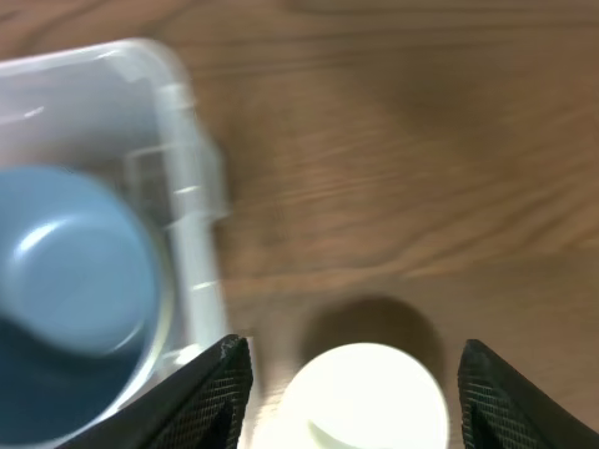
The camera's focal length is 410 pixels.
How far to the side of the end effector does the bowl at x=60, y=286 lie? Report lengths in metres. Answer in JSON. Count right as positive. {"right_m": -0.22}
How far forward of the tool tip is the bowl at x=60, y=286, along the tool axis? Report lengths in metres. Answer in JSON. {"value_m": 0.18}
